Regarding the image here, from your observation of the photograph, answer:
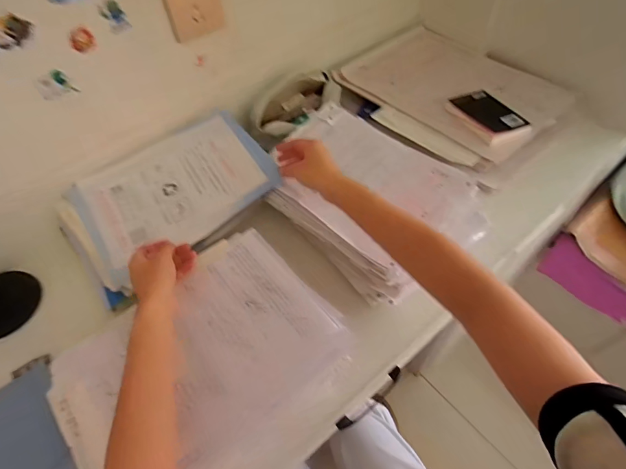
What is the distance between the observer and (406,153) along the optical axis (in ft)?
2.000

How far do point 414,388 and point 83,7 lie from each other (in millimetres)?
1163

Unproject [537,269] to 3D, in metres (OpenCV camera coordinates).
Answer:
(0.589, 0.092, 1.023)

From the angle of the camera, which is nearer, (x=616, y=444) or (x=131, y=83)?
(x=616, y=444)

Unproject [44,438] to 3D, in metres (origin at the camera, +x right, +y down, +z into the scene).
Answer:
(-0.325, 0.248, 0.451)

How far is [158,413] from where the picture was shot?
0.339 metres

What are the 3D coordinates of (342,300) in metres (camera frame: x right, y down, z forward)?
(0.041, 0.093, 0.535)

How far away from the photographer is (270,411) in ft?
1.419

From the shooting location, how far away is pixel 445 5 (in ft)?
3.020

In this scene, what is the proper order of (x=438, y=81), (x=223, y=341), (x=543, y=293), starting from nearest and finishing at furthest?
(x=223, y=341) → (x=438, y=81) → (x=543, y=293)

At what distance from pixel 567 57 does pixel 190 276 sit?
0.815 meters

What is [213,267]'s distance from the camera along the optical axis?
517 millimetres

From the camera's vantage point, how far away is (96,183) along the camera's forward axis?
0.604 metres

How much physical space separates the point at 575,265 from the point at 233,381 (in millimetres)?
879

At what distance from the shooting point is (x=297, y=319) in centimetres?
46.8

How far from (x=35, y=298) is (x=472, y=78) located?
87.2cm

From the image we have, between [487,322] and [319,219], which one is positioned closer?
[487,322]

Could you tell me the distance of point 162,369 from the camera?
1.203ft

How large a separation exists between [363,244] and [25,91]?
0.494 m

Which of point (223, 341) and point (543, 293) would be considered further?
point (543, 293)

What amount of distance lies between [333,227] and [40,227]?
1.499 feet

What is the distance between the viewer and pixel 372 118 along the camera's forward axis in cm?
72.1

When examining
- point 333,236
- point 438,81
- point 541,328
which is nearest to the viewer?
point 541,328
